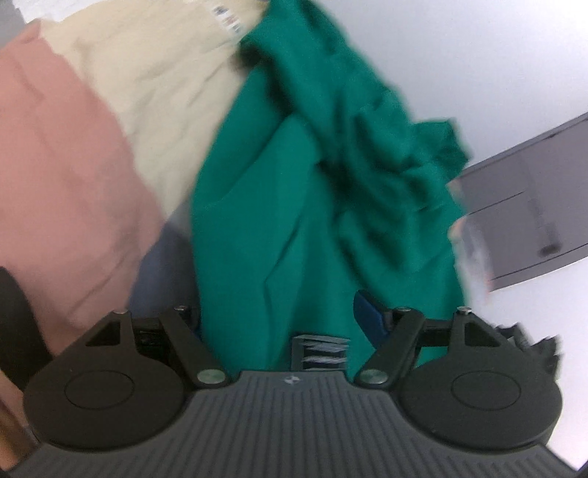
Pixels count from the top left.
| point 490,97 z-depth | 1.23 meters |
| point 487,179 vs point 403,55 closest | point 403,55 |
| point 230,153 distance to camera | 0.21 meters |
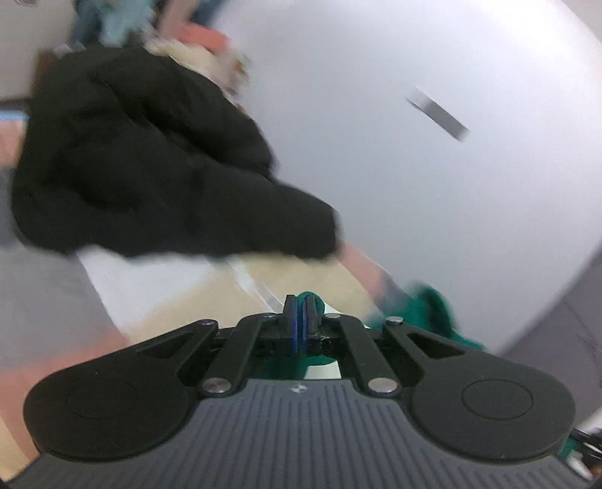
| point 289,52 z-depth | 1.43 meters |
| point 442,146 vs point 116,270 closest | point 116,270 |
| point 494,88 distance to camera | 1.13 meters |
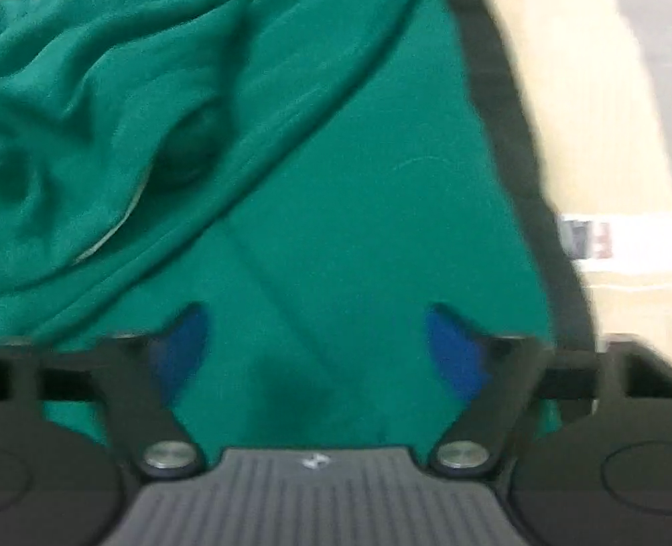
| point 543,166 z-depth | 0.22 meters |
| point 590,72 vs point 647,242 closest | point 647,242 |
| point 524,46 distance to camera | 0.26 meters |
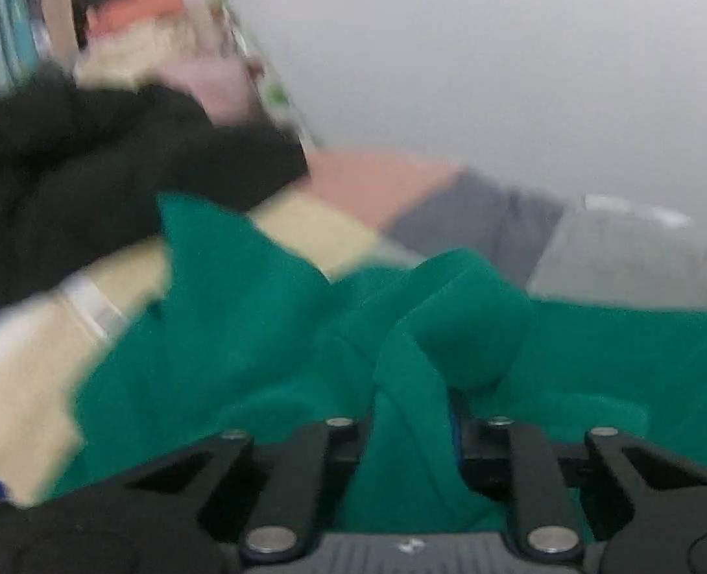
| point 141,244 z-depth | 0.45 meters |
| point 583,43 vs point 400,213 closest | point 400,213 |
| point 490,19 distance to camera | 1.19 meters |
